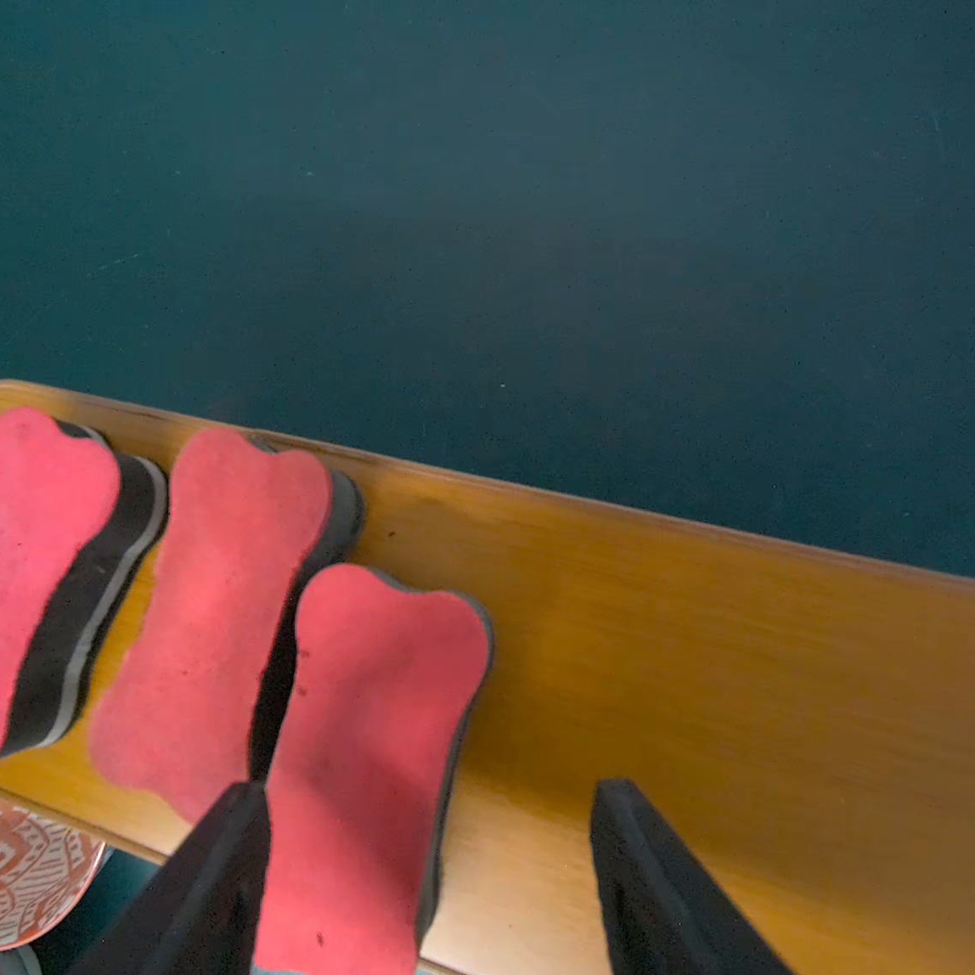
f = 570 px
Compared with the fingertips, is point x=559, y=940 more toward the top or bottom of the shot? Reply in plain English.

Point x=559, y=940 is nearer the bottom of the shot than the fingertips.

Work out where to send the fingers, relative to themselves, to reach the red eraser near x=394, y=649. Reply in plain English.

7 mm left, 16 mm up and 23 mm forward, relative to the hand.

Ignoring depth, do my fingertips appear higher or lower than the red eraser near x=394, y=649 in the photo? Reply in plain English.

In the photo, the fingertips appear lower than the red eraser near x=394, y=649.

